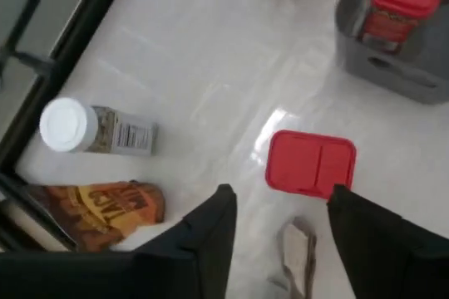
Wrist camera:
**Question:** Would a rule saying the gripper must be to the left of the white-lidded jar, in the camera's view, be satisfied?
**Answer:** No

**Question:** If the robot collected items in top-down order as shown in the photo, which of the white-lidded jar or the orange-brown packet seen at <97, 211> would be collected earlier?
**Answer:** The white-lidded jar

